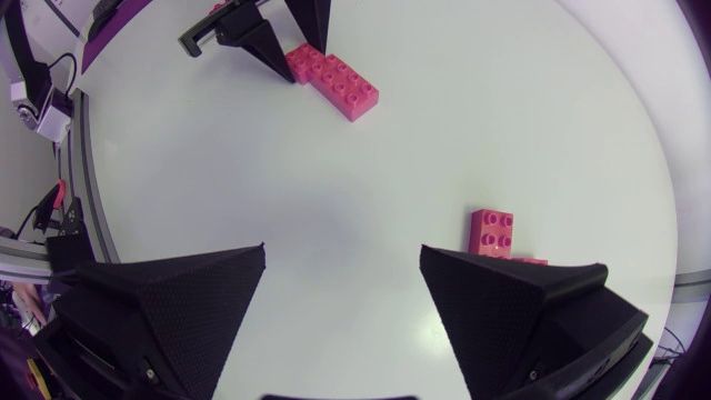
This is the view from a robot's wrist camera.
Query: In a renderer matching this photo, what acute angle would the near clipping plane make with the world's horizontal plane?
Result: 11 degrees
